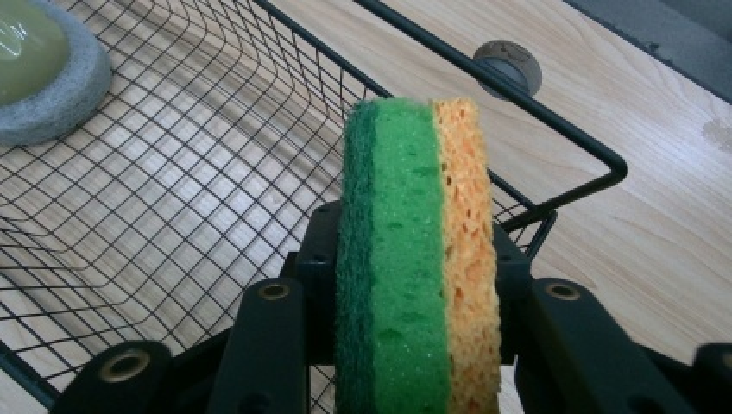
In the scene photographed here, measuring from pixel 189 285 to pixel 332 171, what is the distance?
0.095 m

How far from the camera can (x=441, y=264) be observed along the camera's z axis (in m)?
0.063

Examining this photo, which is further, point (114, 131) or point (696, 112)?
point (696, 112)

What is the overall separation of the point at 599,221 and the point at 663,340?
0.239ft

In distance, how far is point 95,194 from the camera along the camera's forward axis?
0.636 ft

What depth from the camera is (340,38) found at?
0.245 meters

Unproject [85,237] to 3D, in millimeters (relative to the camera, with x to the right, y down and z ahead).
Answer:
(-142, 16, 189)

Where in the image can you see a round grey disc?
[506, 68]

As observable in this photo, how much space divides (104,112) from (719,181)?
0.382 metres

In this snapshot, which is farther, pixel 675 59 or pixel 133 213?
pixel 675 59

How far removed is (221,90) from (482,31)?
17.9 centimetres

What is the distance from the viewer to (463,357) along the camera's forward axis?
0.197 feet

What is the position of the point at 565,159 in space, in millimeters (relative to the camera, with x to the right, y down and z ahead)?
(127, -30, 236)

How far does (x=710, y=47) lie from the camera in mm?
1111

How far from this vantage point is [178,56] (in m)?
0.226

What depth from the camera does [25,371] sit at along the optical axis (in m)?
0.101

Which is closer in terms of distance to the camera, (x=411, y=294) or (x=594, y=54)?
(x=411, y=294)

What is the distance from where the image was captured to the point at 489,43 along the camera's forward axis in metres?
0.260
